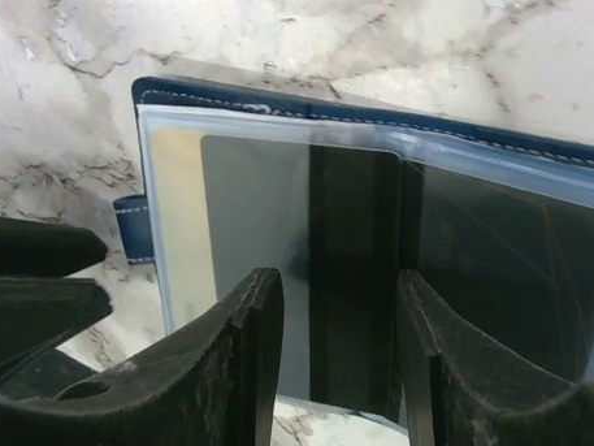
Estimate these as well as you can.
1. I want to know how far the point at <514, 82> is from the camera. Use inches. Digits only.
4.8
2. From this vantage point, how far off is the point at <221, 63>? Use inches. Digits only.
6.5
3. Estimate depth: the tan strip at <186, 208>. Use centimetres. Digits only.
16.6
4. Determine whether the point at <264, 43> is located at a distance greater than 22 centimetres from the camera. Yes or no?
No.
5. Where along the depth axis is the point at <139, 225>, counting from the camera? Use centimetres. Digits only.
19.0
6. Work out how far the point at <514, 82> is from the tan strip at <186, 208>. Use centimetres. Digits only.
9.6
